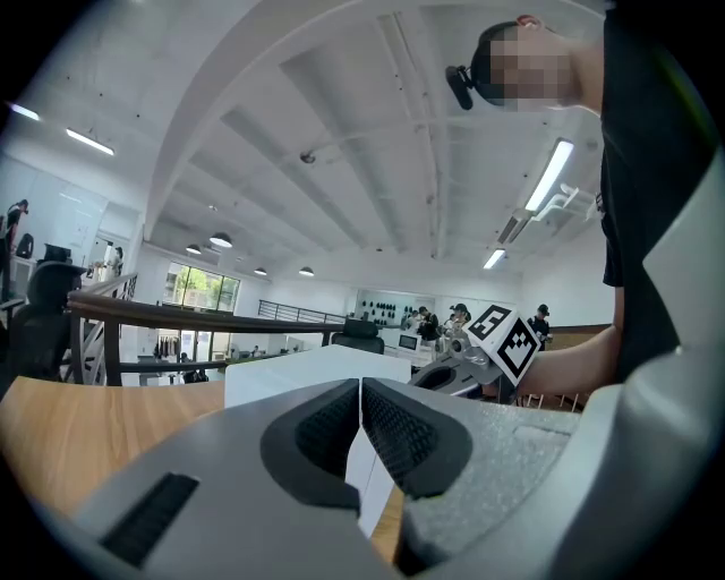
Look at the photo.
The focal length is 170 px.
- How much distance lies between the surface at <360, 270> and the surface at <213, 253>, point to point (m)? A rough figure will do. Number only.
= 5.3
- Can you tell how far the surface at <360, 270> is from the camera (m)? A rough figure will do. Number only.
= 5.9
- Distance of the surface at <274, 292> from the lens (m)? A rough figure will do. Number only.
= 6.3
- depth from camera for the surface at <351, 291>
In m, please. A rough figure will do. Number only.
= 5.9
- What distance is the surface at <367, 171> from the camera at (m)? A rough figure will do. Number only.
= 2.8
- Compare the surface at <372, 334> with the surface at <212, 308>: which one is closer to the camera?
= surface at <372, 334>
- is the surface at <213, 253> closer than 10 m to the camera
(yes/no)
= Yes.
